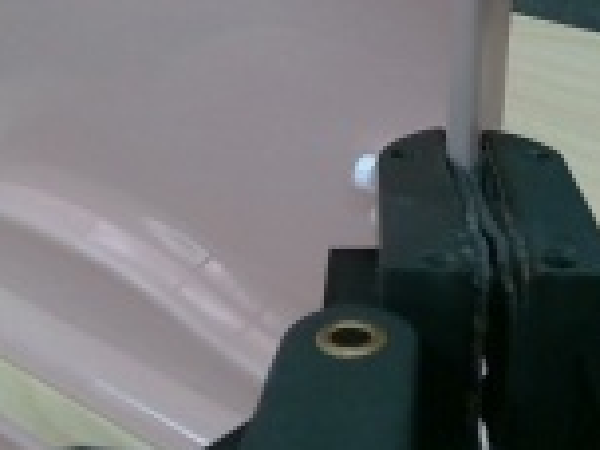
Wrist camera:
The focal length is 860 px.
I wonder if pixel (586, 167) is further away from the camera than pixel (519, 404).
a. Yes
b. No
a
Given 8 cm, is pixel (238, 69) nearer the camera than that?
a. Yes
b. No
b
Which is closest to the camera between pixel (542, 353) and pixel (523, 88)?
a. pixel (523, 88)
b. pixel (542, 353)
b
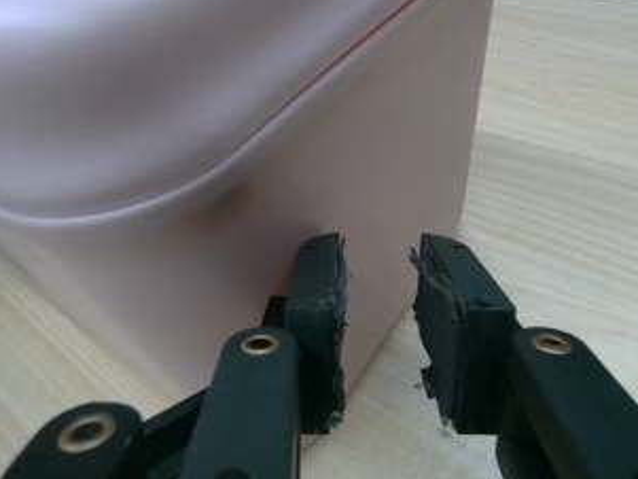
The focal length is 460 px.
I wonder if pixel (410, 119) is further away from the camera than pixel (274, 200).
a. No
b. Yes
b
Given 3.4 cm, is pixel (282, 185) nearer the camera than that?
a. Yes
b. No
b
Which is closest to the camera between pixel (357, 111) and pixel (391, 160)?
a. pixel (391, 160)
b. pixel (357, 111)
b
